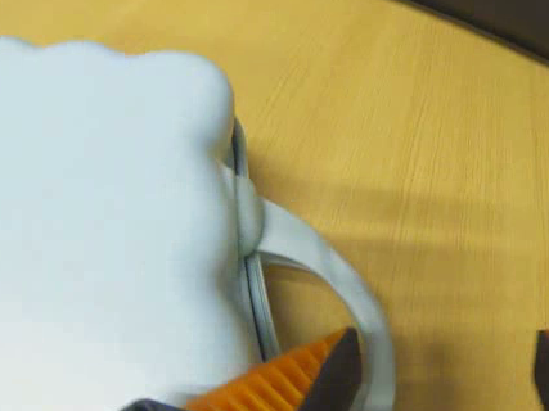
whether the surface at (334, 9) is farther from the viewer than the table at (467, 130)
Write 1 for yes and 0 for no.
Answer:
1
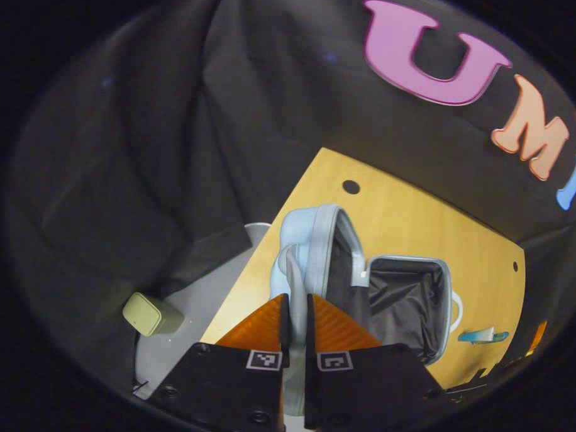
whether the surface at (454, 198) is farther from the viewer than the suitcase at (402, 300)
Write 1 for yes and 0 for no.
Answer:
1
